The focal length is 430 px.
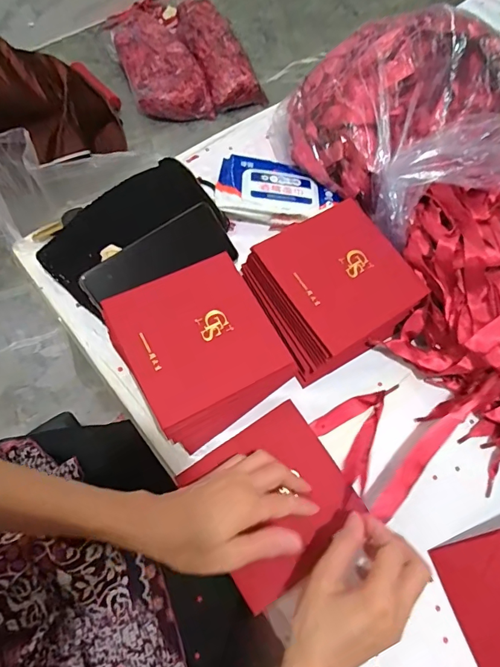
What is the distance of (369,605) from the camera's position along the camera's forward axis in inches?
12.42

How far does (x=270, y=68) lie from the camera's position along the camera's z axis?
1.745 metres

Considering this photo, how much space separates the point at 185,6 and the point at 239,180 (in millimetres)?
1416

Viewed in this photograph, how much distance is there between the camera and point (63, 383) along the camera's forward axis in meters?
1.245

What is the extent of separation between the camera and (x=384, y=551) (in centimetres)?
33.9

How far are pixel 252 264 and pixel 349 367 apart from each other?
0.155 metres

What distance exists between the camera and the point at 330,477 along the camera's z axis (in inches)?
16.82

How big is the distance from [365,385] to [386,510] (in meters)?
0.132

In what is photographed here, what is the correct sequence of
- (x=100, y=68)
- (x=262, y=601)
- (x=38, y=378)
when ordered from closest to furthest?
(x=262, y=601) < (x=38, y=378) < (x=100, y=68)

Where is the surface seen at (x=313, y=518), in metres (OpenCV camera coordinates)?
(0.059, 0.174, 0.406)

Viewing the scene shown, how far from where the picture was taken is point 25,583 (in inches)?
15.53

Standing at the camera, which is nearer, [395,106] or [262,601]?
[262,601]

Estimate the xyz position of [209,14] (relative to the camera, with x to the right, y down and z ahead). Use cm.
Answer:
(-14.7, -117.0, 158.3)

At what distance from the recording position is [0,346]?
1.259m

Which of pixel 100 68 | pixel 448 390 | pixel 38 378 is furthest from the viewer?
pixel 100 68

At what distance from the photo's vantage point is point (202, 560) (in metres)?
0.321

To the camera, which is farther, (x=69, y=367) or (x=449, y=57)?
(x=69, y=367)

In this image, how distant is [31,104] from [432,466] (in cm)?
141.5

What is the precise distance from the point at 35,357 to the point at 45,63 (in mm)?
1025

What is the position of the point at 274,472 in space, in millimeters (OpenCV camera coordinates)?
(22, 123, 381)

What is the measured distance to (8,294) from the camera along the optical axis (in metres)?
1.338

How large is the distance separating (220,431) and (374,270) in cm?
23.2
